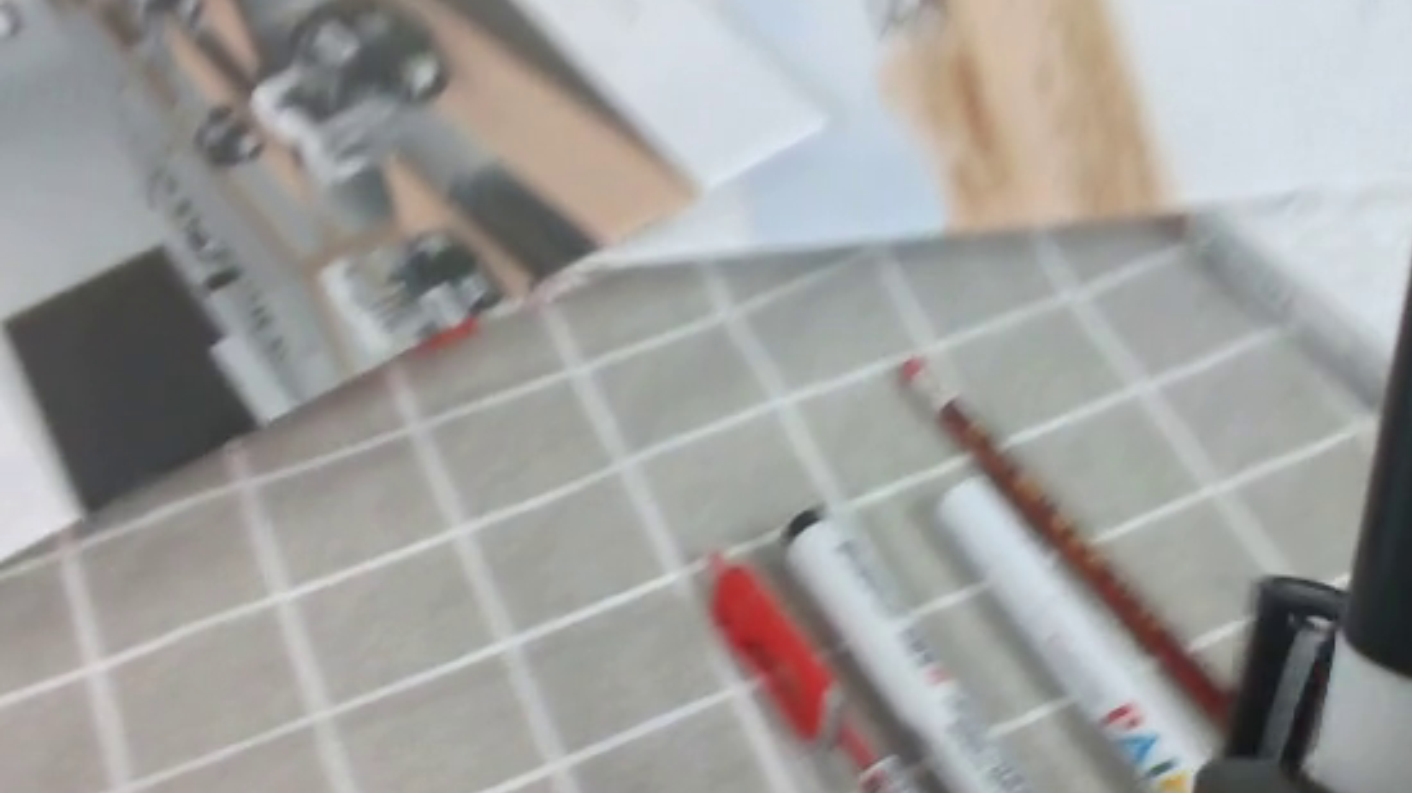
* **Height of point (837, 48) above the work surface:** 0.020 m.
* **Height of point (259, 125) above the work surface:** 0.021 m.
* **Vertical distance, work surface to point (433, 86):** 0.023 m.
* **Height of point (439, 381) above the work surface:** 0.000 m.
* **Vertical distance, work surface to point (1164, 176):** 0.017 m.
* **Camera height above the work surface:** 0.349 m.
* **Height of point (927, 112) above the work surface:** 0.018 m.
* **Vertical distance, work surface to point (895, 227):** 0.019 m.
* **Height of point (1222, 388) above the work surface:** 0.000 m.
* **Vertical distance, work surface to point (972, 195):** 0.018 m.
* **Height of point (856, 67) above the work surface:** 0.019 m.
